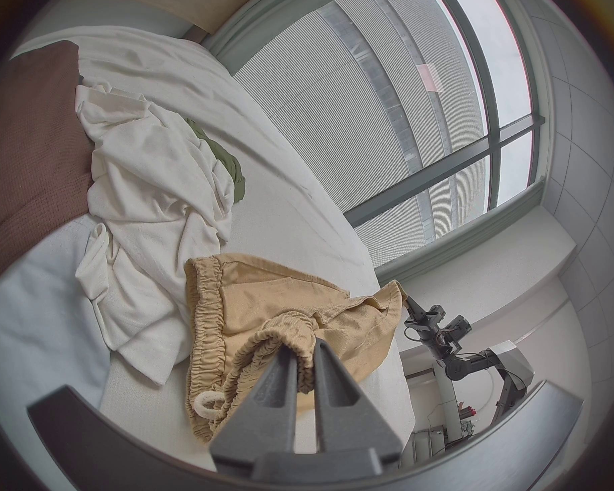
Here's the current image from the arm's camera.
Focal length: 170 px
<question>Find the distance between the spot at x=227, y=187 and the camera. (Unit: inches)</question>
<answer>About 8.7 inches.</answer>
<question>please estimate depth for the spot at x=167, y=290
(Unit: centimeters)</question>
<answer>About 11.2 centimeters.</answer>
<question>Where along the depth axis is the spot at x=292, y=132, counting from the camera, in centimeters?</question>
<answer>About 99.8 centimeters.</answer>
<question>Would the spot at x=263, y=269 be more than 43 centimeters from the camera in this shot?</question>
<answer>No.</answer>
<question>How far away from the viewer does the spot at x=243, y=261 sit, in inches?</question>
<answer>About 7.6 inches.</answer>
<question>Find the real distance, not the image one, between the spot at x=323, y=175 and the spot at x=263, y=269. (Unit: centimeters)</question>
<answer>About 116.2 centimeters.</answer>
